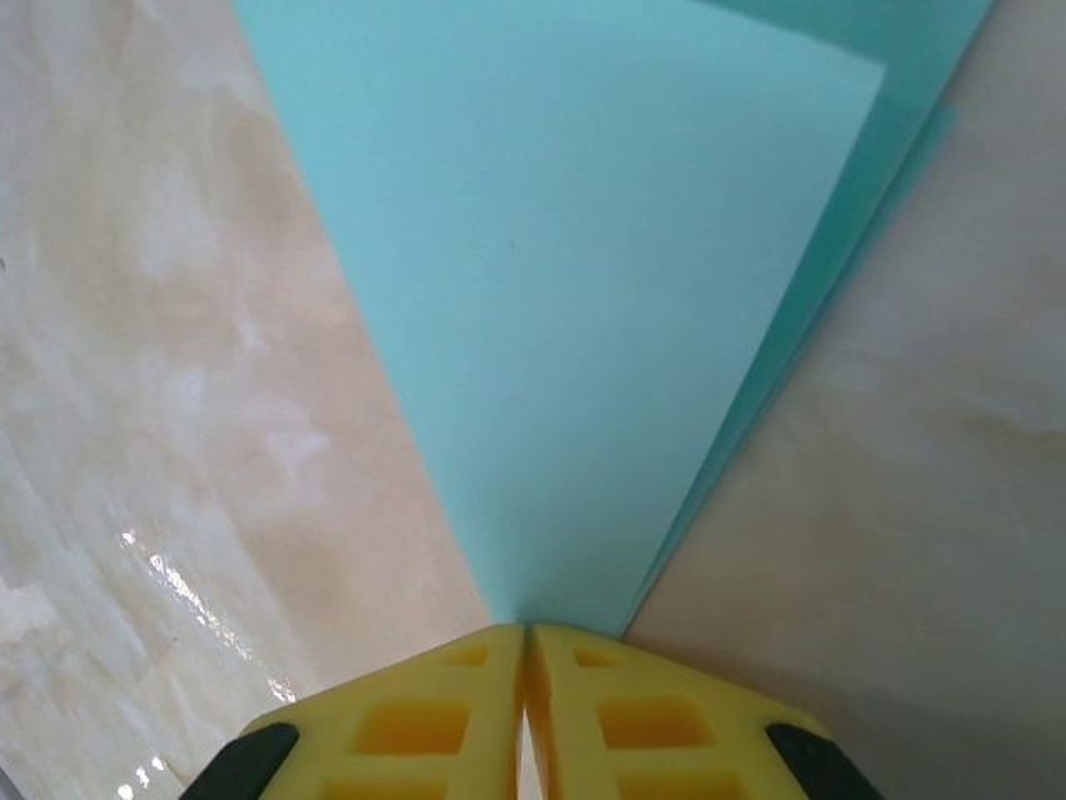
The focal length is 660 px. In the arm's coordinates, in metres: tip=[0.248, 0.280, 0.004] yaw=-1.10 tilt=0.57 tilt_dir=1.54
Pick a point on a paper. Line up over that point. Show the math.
Paper: at (572, 195)
Spot straight below the gripper: (538, 654)
Error right in the image ≈ 0.007 m
Error up in the image ≈ 0.062 m
Image right, in the arm's axes = (cos(yaw), sin(yaw)) = (cos(-1.10), sin(-1.10)) = (0.454, -0.891)
Image up, in the arm's axes = (-sin(yaw), cos(yaw)) = (0.891, 0.454)
Move = error right × image right + error up × image up = 0.007 × (0.454, -0.891) + 0.062 × (0.891, 0.454) = (0.058, 0.022) m
New position = tip + move = (0.248, 0.280) + (0.058, 0.022) = (0.306, 0.302) m
Distance to move = √(0.058² + 0.022²) = 0.062 m
Already lined up (within 0.02 m)? 0.062 ≥ 0.02, so no
